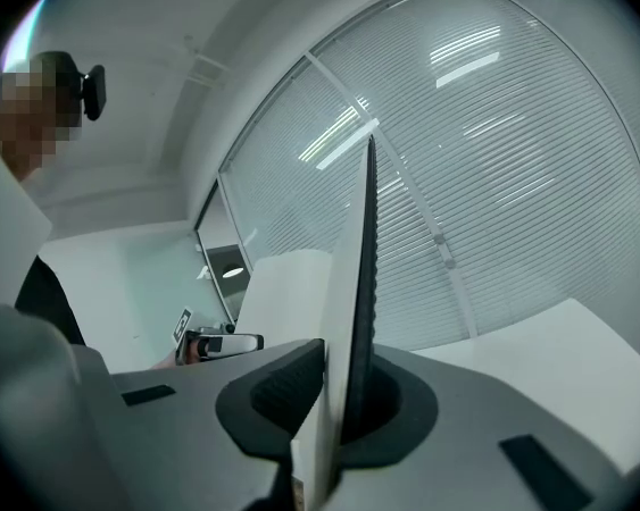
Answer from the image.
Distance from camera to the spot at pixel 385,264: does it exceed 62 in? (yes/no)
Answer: no
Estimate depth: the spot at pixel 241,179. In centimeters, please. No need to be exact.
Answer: about 117 cm
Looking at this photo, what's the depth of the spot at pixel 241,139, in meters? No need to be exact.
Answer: about 1.09 m
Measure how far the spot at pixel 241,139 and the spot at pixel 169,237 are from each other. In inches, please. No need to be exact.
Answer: about 60 in
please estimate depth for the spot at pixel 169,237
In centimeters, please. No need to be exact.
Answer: about 171 cm
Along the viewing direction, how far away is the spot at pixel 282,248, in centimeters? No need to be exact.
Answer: about 104 cm
